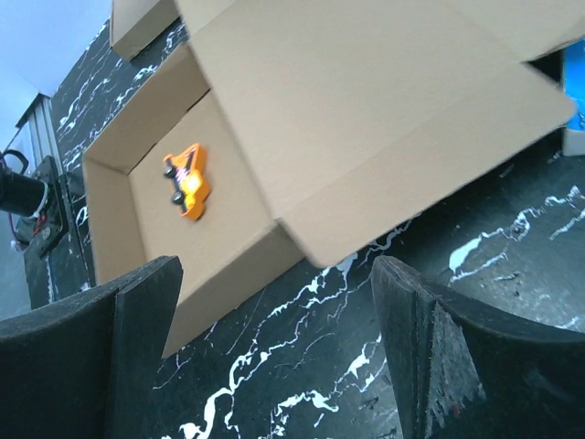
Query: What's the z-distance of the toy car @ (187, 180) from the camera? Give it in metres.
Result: That's 0.367 m.
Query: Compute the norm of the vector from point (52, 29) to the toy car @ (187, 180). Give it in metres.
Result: About 0.569 m.
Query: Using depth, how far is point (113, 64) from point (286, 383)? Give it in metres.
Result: It's about 0.596 m.
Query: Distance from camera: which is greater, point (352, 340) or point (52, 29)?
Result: Point (52, 29) is the more distant one.
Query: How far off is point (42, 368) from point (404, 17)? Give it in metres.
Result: roughly 0.287 m
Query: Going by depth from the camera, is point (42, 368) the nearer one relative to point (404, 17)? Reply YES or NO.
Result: YES
